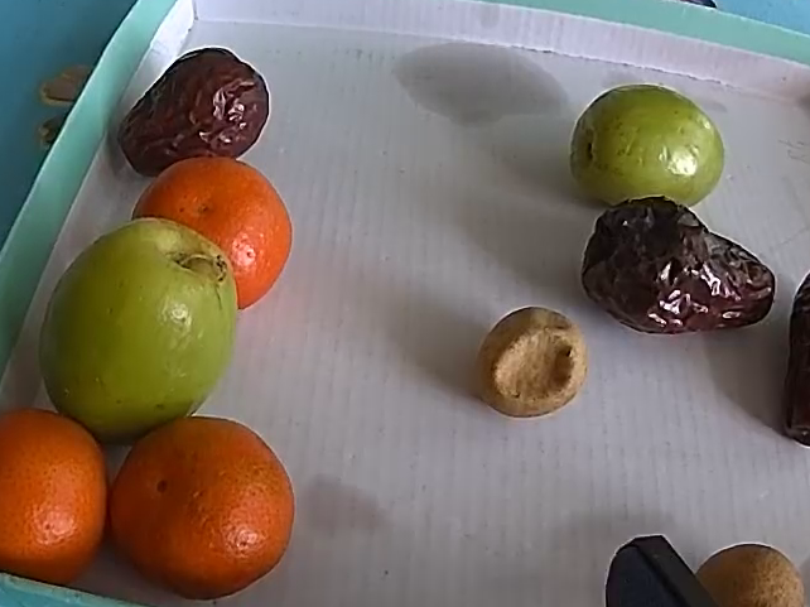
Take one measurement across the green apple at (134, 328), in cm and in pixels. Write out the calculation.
Physical size: about 3.7 cm
Edge pixels: (58, 282), (218, 378)
Size in the image = sqrt((218 - 58)^2 + (378 - 282)^2) = 187 px
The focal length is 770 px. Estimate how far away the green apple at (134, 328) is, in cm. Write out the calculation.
Depth = focal length * physical size / size in the image = 770 * 3.7 / 187 = 15.2 cm
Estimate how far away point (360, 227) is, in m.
0.215
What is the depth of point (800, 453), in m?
0.169
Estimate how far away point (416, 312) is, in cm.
19.7
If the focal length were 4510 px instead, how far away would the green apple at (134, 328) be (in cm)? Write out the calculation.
Depth = focal length * physical size / size in the image = 4510 * 3.7 / 187 = 89.2 cm
